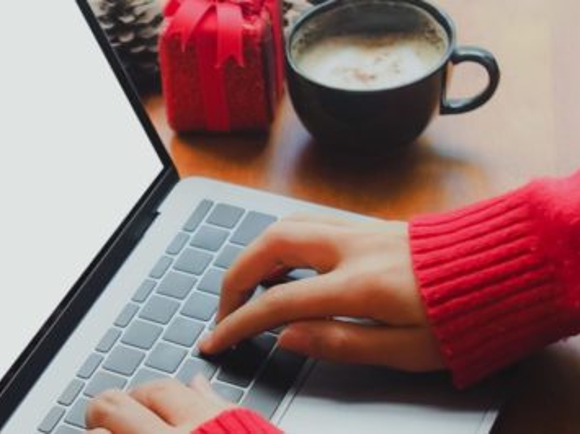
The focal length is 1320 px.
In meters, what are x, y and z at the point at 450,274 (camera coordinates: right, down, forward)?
(0.08, 0.03, 0.64)

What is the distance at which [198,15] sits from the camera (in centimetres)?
77

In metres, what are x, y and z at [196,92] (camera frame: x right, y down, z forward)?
(-0.06, -0.08, 0.79)

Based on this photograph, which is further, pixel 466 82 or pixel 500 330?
pixel 466 82

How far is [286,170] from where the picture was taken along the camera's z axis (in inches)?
31.7

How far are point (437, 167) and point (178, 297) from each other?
19cm

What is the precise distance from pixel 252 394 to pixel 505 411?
0.13 meters

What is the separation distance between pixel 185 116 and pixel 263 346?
0.64 ft

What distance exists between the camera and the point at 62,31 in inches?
26.5

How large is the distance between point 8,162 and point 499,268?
247 millimetres

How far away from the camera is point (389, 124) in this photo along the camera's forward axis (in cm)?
76

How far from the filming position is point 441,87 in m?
0.77

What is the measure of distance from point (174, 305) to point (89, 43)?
145mm

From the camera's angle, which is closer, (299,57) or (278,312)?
(278,312)

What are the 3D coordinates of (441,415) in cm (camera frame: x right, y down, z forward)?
(7, 10, 64)

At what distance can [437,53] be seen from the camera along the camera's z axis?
778 mm

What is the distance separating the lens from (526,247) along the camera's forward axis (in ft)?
2.08

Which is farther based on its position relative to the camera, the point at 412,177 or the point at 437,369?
the point at 412,177

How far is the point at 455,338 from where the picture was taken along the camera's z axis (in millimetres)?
628

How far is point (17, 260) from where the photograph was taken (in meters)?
0.66

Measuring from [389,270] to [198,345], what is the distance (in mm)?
106
